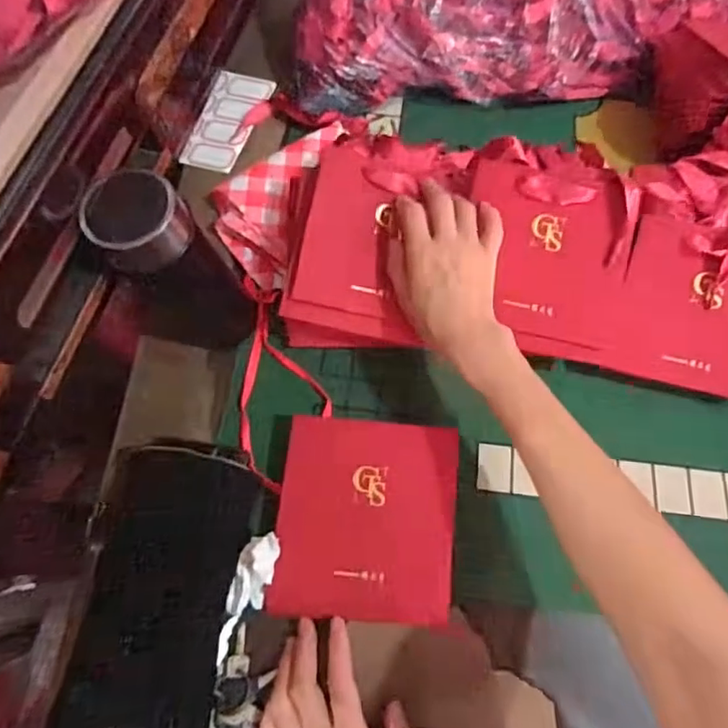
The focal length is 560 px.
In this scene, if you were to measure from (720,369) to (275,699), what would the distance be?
440 millimetres

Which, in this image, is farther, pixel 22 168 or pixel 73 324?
pixel 73 324

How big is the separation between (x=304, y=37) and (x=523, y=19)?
0.244 m

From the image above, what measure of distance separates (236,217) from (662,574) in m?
0.461

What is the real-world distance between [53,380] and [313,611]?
0.841ft

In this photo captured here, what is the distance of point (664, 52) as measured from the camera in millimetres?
586

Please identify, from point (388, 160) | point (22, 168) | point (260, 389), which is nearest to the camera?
point (22, 168)

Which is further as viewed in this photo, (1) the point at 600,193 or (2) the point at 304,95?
(2) the point at 304,95

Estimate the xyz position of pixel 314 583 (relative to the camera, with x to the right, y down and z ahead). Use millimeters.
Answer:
(-37, 169, 468)

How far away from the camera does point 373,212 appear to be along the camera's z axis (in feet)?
1.593

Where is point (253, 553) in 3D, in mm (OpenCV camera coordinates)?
(-81, 138, 445)

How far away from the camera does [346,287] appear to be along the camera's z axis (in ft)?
1.577

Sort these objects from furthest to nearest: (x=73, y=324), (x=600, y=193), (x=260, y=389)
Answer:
(x=260, y=389)
(x=600, y=193)
(x=73, y=324)

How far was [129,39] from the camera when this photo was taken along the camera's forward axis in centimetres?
35.9

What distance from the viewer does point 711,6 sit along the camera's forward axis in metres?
0.544

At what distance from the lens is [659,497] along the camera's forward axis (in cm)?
48.4

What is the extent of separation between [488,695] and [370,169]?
0.433 meters

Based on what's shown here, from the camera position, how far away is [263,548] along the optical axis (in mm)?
449

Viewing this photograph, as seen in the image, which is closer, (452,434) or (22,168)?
(22,168)

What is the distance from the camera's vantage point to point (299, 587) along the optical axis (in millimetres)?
466

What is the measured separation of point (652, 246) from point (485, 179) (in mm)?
156

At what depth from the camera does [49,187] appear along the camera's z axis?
32.8 centimetres

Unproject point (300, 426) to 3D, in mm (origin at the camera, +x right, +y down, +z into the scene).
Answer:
(-51, 49, 484)
